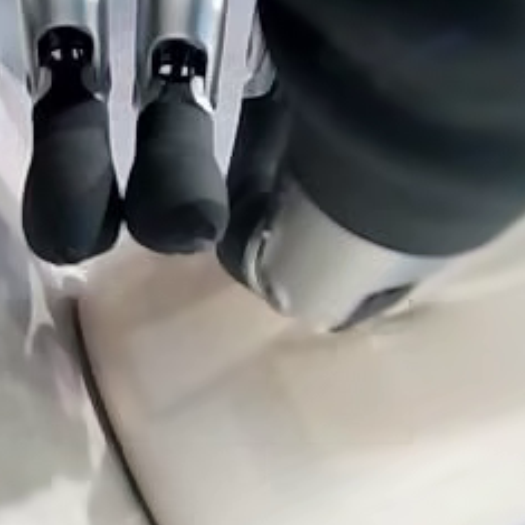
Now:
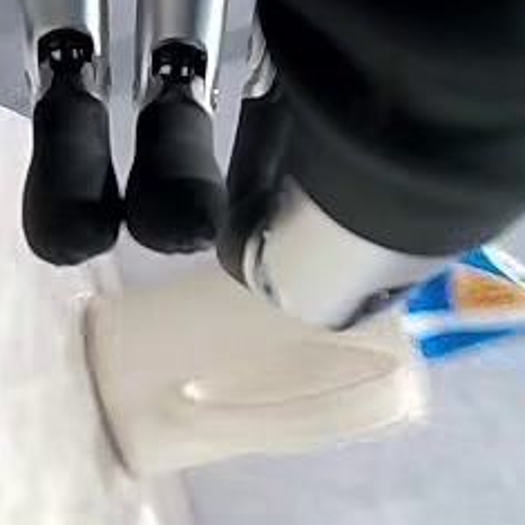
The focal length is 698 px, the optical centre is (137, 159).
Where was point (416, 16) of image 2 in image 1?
on the gripper
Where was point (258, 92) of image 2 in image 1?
on the gripper
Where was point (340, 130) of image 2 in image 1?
on the gripper
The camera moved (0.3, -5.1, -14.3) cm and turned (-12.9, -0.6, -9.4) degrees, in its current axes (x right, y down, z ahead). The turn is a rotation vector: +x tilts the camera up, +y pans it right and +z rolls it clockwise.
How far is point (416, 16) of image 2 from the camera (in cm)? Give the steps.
Same point in image 1: it moves with the camera, so can't triangulate
Depth ≈ 6.0 cm
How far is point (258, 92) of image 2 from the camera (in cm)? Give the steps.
Same point in image 1: it moves with the camera, so can't triangulate
Depth ≈ 12.0 cm
